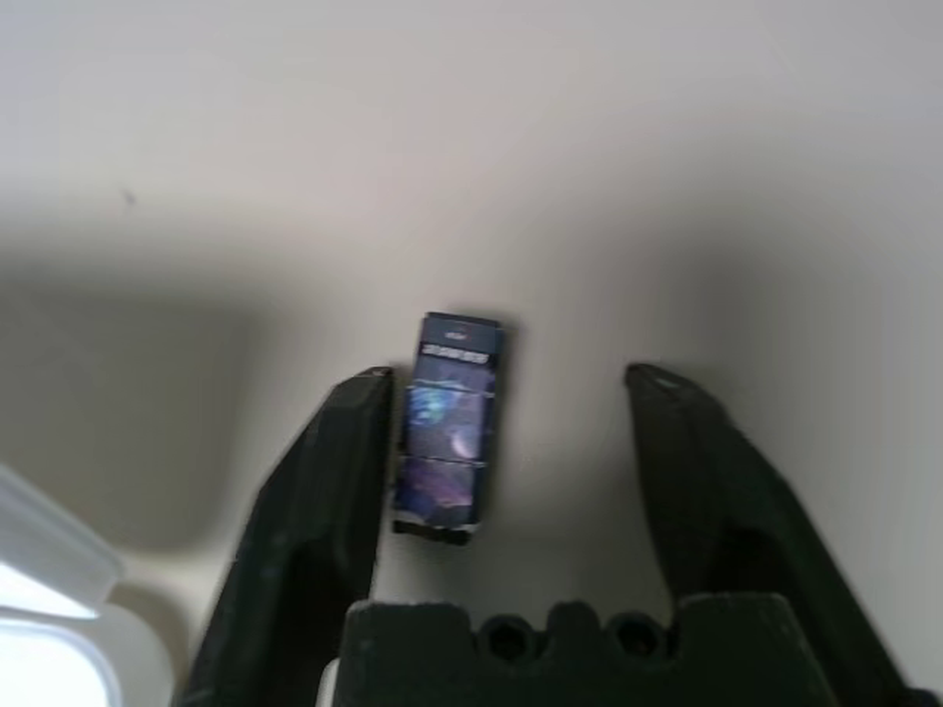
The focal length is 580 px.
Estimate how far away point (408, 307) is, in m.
0.13
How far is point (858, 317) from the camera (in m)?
0.12
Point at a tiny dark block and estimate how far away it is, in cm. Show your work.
Position in the image: (447, 424)
Edge pixels: (436, 531), (463, 316)
Size in the image = √((463 − 436)² + (531 − 316)²) = 217 px
Actual size ≈ 4.2 cm
Depth = focal length × actual size ÷ size in the image = 580 × 4.2 ÷ 217 = 11.2 cm
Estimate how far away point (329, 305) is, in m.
0.13
